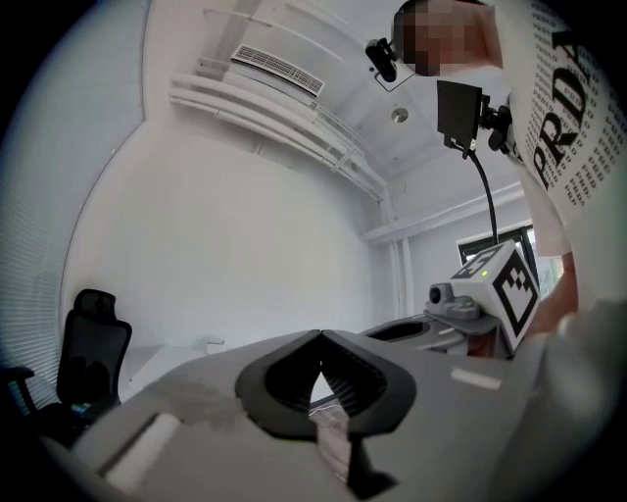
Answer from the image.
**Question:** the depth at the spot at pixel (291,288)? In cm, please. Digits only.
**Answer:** 135.6

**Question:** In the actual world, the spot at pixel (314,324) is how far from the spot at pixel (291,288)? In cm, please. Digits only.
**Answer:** 44.2

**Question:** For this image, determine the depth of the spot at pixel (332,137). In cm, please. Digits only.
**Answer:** 140.6

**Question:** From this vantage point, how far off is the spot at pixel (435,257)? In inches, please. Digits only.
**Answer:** 63.7

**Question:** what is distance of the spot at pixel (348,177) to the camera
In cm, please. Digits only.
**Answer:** 186.3

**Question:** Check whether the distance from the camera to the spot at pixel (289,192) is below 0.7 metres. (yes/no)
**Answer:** No

